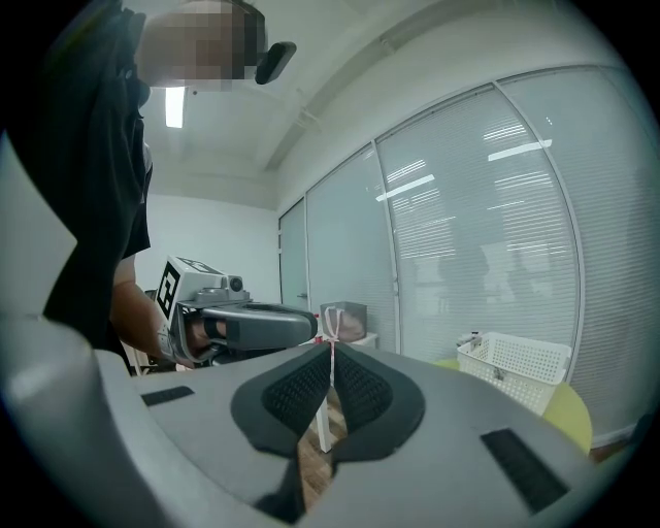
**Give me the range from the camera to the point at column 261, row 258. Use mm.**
2465 millimetres

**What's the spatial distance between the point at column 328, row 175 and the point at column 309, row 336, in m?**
1.800 metres

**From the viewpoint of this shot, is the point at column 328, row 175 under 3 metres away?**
yes

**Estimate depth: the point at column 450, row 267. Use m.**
0.760 metres

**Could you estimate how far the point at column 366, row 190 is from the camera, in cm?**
121.2 centimetres

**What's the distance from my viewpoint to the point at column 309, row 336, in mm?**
113 millimetres

